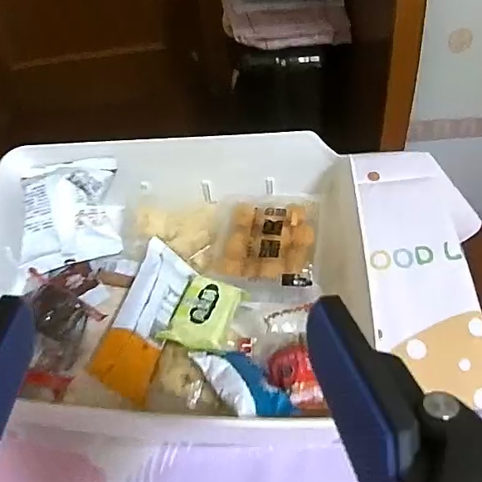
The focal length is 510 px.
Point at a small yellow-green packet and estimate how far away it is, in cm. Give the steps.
Location: (206, 309)
Edge pixels: (178, 305), (230, 324)
Apparent size = sqrt((230 - 178)^2 + (324 - 305)^2) = 55 px
True size: about 4.0 cm
Depth = focal length * true size / apparent size = 510 * 4.0 / 55 = 37.1 cm
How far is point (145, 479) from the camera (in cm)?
32.0
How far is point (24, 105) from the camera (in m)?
1.762
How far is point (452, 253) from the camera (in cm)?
40.0
